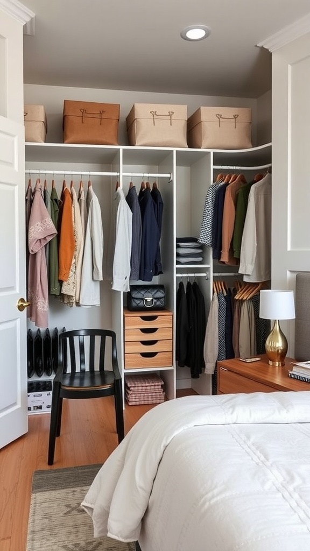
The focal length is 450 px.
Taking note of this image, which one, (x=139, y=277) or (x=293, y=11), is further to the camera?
(x=139, y=277)

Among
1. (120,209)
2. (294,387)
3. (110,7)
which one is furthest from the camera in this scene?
(120,209)

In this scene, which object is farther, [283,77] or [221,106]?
[221,106]

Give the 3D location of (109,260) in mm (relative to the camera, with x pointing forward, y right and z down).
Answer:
(3672, -370, -125)

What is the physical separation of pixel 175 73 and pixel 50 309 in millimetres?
2218

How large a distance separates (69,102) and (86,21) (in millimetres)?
657

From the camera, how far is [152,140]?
3482 mm

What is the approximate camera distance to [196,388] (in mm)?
4059

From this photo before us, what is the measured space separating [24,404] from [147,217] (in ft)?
5.36

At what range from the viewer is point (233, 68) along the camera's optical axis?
140 inches

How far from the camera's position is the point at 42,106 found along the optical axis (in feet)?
10.8

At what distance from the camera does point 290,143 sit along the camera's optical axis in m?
2.97

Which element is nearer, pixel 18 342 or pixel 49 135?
pixel 18 342

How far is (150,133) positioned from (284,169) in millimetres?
1080

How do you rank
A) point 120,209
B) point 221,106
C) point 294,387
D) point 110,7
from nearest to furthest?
point 294,387 < point 110,7 < point 120,209 < point 221,106

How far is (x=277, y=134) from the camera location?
3.07 metres

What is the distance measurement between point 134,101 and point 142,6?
4.44 feet

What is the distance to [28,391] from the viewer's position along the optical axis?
11.4 ft

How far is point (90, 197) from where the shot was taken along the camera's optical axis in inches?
137

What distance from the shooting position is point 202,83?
3.84 metres

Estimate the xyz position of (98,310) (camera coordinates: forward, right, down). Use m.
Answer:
(4.05, -0.50, 0.32)

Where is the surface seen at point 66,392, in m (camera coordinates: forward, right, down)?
(2.62, -0.51, 0.68)

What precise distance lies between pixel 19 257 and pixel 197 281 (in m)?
1.63
